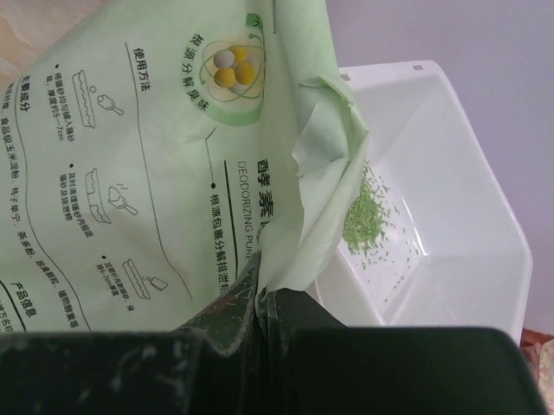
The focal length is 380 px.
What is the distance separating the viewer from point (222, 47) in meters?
0.15

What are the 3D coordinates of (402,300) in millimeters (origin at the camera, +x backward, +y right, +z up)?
(-523, 176, -131)

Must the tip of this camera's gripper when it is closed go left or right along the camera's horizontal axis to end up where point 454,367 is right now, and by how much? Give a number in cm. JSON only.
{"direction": "right", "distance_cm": 1.9}

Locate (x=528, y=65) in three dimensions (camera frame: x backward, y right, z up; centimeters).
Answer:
(-48.1, 32.7, 18.5)

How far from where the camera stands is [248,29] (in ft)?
0.51

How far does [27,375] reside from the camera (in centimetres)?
3.1

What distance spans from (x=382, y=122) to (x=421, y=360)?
1.891 feet

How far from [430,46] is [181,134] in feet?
1.69

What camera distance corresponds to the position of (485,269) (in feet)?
1.72

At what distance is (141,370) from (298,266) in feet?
0.27

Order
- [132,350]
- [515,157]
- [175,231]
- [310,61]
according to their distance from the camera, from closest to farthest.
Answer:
[132,350], [310,61], [175,231], [515,157]

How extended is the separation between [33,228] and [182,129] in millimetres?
72

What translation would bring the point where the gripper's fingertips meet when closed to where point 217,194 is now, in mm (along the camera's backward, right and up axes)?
(-4, -21, 27)

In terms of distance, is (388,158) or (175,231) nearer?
(175,231)

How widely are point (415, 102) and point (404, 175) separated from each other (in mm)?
115

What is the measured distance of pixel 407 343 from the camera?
34mm

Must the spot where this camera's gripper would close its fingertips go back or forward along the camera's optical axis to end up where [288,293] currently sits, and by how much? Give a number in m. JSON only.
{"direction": "back", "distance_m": 0.048}

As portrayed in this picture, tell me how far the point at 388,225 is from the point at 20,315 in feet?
1.63

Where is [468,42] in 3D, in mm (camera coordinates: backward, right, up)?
(-514, 266, 228)

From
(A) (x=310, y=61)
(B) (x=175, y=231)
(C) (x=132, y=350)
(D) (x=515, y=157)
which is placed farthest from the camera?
(D) (x=515, y=157)

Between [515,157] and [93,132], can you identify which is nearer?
[93,132]

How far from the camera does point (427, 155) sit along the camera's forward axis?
1.854 feet

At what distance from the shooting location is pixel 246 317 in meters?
0.08

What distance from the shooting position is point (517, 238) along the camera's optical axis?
52.6 cm

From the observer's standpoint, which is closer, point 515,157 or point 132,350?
point 132,350

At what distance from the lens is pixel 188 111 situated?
15.4 centimetres

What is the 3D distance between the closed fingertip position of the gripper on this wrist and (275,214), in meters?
0.02
